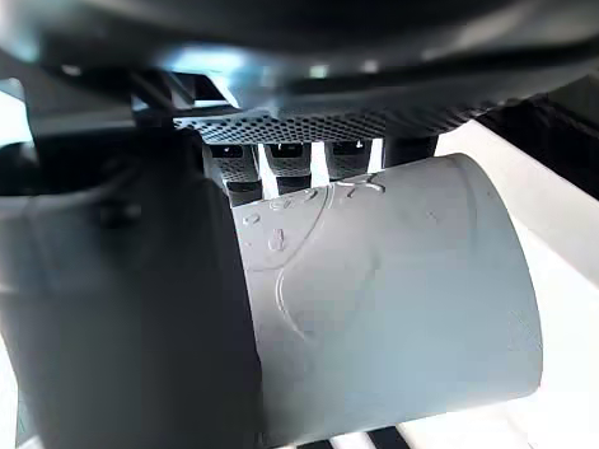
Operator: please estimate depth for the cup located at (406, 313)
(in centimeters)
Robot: 8.4 cm
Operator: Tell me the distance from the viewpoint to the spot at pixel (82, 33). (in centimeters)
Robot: 4.8 cm
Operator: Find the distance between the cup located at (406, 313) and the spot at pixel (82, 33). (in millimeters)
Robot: 74 mm
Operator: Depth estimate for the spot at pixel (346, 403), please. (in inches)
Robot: 3.2 in
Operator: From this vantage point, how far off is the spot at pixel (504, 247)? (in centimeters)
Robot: 8.9 cm
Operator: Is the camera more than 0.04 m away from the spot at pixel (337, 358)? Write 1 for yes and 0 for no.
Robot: 1
